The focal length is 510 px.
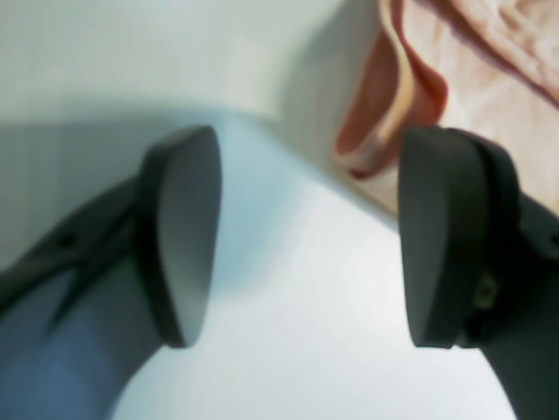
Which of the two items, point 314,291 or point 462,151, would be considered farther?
point 314,291

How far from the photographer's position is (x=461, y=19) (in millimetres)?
155

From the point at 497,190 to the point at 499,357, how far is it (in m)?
0.029

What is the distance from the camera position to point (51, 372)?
0.072m

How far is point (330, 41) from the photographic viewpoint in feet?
0.481

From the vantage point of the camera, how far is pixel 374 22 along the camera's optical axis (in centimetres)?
15.2

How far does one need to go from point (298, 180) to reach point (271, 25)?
0.044m

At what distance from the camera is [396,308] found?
15.6 centimetres

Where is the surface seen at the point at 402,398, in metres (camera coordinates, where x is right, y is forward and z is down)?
(0.038, 0.157, 0.058)

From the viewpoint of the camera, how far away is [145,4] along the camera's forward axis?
130 millimetres

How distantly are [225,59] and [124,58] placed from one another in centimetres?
2.5

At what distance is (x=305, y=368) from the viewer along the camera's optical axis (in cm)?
14.7

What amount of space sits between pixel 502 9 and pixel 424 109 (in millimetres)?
46

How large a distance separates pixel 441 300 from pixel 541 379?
0.76 inches

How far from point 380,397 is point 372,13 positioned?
11.6cm

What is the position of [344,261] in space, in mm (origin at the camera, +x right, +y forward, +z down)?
(19, 150, 15)

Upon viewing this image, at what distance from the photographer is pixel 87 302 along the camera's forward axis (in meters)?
0.077

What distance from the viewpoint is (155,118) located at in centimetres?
13.1

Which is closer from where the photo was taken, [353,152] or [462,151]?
[462,151]

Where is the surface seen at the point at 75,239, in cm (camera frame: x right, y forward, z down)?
(-3.2, 8.4, 0.5)
